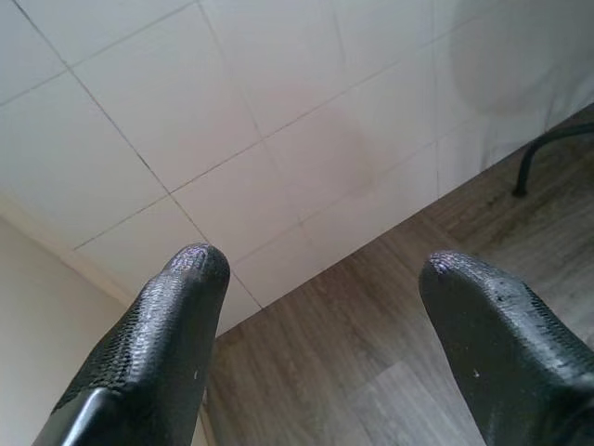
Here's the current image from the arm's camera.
In the real scene, point 471,302 and point 380,302 are separated by 86.0 cm, point to point.
Seen from the camera, point 507,278 lies at a depth of 7.6 cm.
The camera sees point 170,159 at a depth of 63.6 cm.
Out of point 245,360 and point 177,26, the one further from the camera is point 245,360.
The camera depth at point 128,163 is 60.9 cm.
